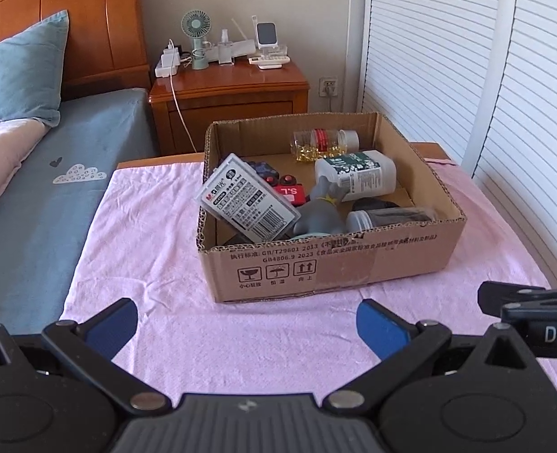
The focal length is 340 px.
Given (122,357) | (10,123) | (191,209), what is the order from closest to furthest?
(122,357), (191,209), (10,123)

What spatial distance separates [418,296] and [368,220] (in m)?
0.099

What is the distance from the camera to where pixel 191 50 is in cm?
109.1

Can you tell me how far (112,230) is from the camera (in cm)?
38.7

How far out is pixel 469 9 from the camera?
57.8cm

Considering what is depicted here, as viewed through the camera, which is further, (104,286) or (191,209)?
(191,209)

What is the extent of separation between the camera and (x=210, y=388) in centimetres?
25.4

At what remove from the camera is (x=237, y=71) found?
3.276 feet

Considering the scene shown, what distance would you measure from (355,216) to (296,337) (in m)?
0.124

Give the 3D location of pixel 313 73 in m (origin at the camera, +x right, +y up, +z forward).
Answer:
(0.155, 0.639, 1.307)

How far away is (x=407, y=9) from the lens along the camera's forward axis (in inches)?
33.29

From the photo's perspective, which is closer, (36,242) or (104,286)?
(104,286)

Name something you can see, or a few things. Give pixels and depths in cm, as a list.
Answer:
- brown cardboard box (335, 266): 29.9 cm
- white barcode label (249, 202): 30.4 cm

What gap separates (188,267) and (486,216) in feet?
1.286

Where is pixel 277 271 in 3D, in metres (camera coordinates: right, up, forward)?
(0.000, -0.039, 0.292)

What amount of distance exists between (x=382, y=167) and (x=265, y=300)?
0.654 ft

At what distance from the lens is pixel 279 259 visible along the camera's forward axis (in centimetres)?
28.0

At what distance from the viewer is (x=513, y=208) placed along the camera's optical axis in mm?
575
